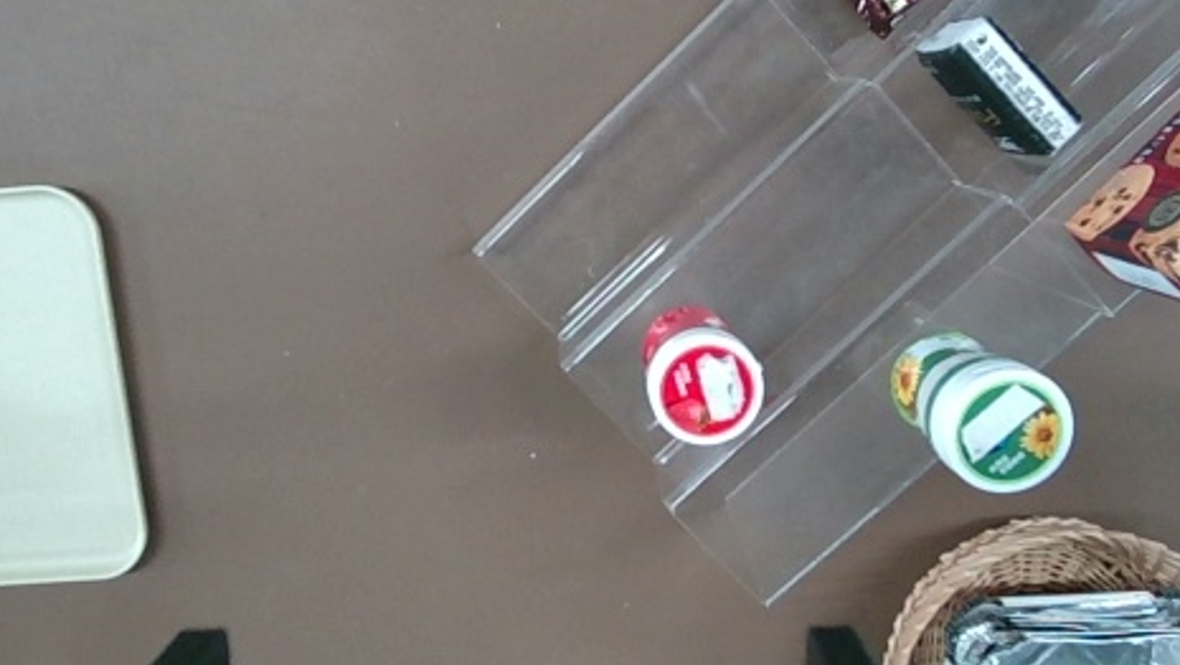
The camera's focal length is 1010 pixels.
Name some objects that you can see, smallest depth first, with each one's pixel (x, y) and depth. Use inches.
1. white green lidded container: [1001, 425]; 15.0 in
2. white red lidded container: [704, 387]; 16.7 in
3. small black box: [975, 62]; 18.1 in

